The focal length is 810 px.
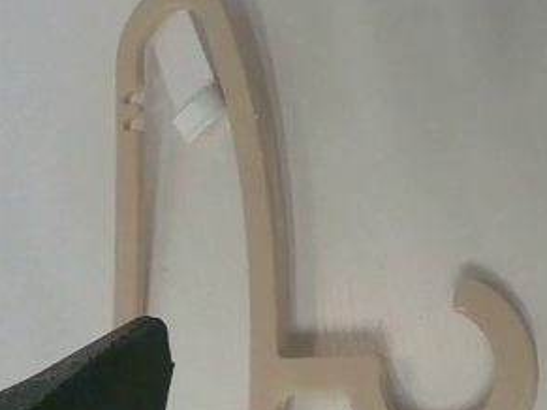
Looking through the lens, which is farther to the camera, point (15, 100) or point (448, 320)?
point (15, 100)

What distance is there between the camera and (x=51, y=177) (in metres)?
0.52

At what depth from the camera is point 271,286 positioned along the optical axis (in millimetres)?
375

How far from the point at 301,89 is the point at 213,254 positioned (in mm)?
93

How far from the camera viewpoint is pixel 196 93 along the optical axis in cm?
42.8

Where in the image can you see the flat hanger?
[260, 258]

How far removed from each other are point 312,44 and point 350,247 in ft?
0.36

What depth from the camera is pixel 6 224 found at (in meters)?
0.54

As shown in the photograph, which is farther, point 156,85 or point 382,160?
point 156,85

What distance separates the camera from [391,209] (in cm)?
35.1

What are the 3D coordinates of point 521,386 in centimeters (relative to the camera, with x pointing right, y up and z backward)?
(9.2, -6.8, -29.0)

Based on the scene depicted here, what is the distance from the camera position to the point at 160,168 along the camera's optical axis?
17.91 inches

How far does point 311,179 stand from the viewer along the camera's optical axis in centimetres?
38.5

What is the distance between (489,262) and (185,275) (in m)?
0.17

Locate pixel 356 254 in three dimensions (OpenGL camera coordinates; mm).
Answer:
(37, -22, -357)

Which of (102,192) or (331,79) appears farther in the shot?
(102,192)

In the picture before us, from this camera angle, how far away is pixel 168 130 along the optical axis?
1.509ft

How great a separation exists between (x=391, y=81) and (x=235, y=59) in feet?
0.30
